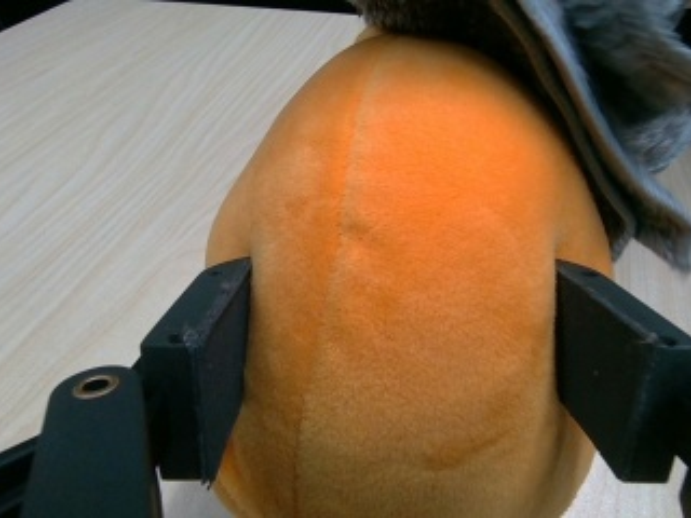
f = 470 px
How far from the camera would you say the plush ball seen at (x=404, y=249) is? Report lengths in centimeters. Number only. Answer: 8
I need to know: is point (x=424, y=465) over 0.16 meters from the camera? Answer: no
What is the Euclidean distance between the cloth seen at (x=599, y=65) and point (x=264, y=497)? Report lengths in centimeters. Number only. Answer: 13
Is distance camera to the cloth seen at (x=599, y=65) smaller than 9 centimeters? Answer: no
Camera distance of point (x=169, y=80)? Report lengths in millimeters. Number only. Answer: 367
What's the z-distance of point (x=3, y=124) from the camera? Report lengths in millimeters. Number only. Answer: 333
